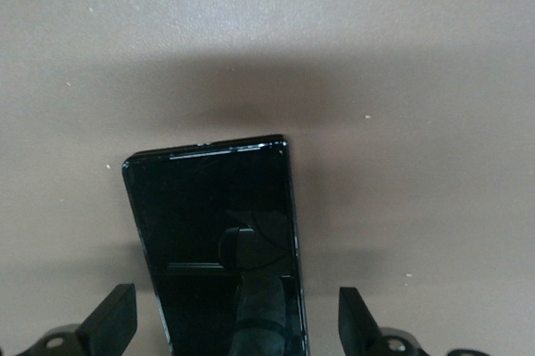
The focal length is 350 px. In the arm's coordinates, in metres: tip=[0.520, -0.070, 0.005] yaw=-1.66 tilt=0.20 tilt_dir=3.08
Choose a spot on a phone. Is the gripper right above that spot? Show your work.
Phone: pixel (212, 204)
Where the gripper would land: (240, 292)
Error right in the image ~ -0.011 m
Error up in the image ~ 0.046 m
Image right, in the arm's axes = (cos(yaw), sin(yaw)) = (cos(-1.66), sin(-1.66)) = (-0.089, -0.996)
Image up, in the arm's axes = (-sin(yaw), cos(yaw)) = (0.996, -0.089)
Move = error right * image right + error up * image up = -0.011 * (-0.089, -0.996) + 0.046 * (0.996, -0.089) = (0.047, 0.007) m
Goal = tip + move = (0.520, -0.070) + (0.047, 0.007) = (0.567, -0.063) m
Length of the move = sqrt(0.047**2 + 0.007**2) = 0.048 m
Lined up (within 0.02 m)? 0.048 >= 0.02, so no
